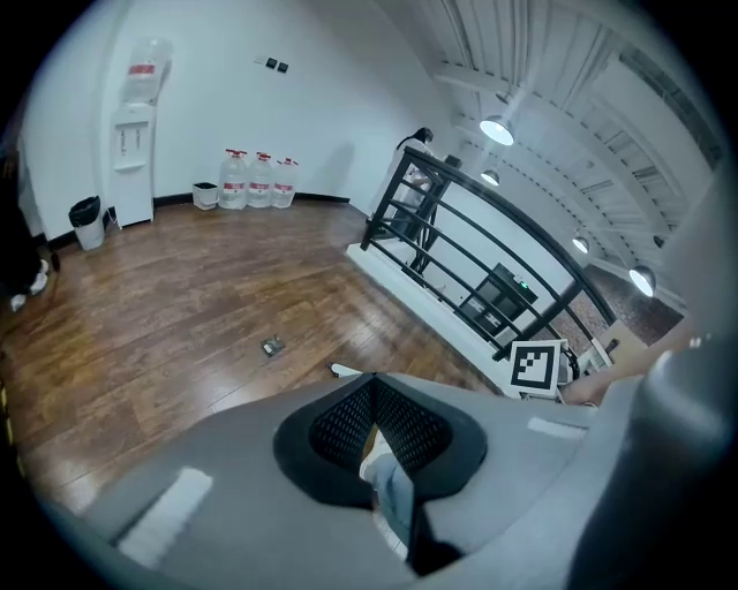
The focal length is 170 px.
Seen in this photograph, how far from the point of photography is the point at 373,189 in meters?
3.03

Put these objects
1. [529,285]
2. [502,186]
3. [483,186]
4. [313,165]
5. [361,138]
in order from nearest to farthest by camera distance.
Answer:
[483,186]
[313,165]
[361,138]
[502,186]
[529,285]

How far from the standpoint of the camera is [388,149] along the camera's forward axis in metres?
2.57

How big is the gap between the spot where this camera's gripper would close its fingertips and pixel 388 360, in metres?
0.86

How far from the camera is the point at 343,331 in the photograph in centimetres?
91.7

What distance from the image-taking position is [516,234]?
3628 millimetres

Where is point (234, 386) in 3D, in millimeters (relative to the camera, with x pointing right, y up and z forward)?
(-494, -353, 497)

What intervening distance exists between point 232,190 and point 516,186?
655.9cm

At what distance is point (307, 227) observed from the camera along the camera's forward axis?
5.265 ft

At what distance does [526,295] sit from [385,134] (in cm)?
616.8

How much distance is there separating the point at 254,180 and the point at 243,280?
1.16m

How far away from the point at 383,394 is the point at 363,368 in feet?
2.54

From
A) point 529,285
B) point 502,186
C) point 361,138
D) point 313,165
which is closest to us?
point 313,165

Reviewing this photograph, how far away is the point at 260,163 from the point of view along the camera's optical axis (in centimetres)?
126.0

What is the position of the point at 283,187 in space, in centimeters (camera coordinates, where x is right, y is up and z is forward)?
(-91.6, 111.1, 158.2)

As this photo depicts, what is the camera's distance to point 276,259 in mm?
1084

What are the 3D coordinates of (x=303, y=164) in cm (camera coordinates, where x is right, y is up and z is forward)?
(-79.4, 155.3, 177.1)

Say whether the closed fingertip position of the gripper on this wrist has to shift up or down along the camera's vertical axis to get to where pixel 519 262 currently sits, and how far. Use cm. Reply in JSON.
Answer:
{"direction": "up", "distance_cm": 23.3}

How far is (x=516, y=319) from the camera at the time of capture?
4849mm

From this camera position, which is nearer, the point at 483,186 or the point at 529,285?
the point at 483,186

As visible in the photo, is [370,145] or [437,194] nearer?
[437,194]

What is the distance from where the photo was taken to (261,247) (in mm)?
1106

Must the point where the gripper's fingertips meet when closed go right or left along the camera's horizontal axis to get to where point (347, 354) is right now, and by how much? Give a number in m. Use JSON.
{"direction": "left", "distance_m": 0.113}

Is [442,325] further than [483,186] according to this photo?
Yes

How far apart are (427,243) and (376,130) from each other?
7.994 ft

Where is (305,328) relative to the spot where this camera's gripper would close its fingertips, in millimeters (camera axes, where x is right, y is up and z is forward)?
(-326, -135, 714)

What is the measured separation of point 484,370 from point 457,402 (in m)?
1.49
